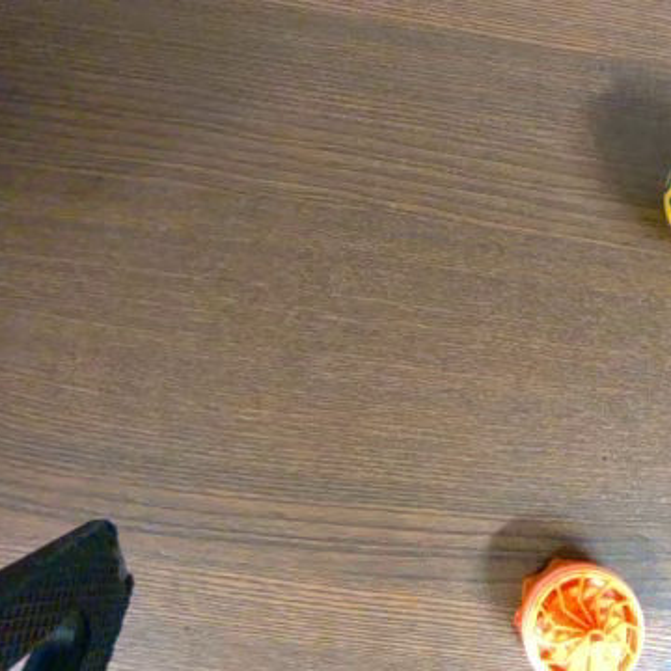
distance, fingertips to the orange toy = 18.6 centimetres
